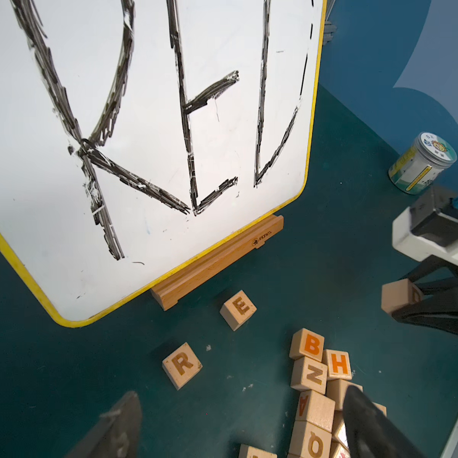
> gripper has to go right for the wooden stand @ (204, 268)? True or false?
false
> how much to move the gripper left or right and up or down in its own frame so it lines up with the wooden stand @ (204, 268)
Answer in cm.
It's 3.8 centimetres left and 6.1 centimetres down in the gripper's frame.
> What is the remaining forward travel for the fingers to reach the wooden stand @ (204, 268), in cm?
17.5 centimetres more.
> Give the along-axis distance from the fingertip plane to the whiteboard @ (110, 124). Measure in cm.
13.3 centimetres more.
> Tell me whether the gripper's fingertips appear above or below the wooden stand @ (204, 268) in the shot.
In the shot, the gripper's fingertips are below the wooden stand @ (204, 268).
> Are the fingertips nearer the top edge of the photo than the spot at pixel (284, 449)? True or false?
True.
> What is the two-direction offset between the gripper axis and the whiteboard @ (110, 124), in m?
The alignment correction needed for the whiteboard @ (110, 124) in the end effector's frame is 0.090 metres left and 0.076 metres up.
